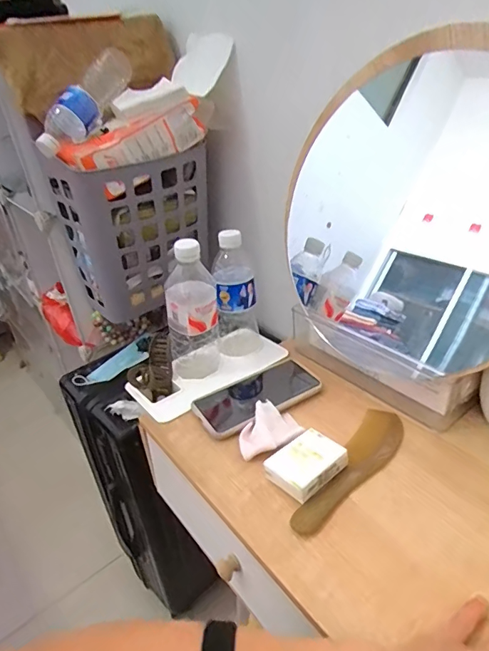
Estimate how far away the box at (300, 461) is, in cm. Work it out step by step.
Opposite edges: (277, 487), (332, 440)
Actual size: about 7.8 cm
Size in pixels = sqrt((332 - 277)^2 + (487 - 440)^2) = 72 px
Focal length: about 450 px
Depth = focal length * actual size / size in pixels = 450 * 7.8 / 72 = 48.8 cm
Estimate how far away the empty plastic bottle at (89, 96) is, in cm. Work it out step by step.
Opposite edges: (129, 61), (39, 151)
Actual size: about 21.2 cm
Size in pixels = sqrt((129 - 39)^2 + (151 - 61)^2) = 127 px
Depth = focal length * actual size / size in pixels = 450 * 21.2 / 127 = 75.1 cm
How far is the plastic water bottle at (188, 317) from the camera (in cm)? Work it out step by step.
Opposite edges: (184, 238), (200, 378)
Actual size: about 19.7 cm
Size in pixels = sqrt((200 - 184)^2 + (378 - 238)^2) = 141 px
Depth = focal length * actual size / size in pixels = 450 * 19.7 / 141 = 62.9 cm
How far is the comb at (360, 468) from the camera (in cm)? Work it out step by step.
Opposite edges: (393, 413), (304, 536)
Actual size: about 16.6 cm
Size in pixels = sqrt((393 - 304)^2 + (536 - 413)^2) = 152 px
Depth = focal length * actual size / size in pixels = 450 * 16.6 / 152 = 49.1 cm
